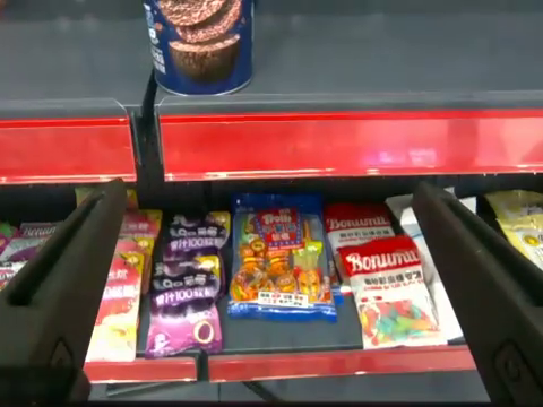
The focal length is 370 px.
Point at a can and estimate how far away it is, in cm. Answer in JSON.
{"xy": [200, 28], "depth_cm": 19.9}
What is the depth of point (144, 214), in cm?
66.6
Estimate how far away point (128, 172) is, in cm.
23.0
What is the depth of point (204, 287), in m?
0.575
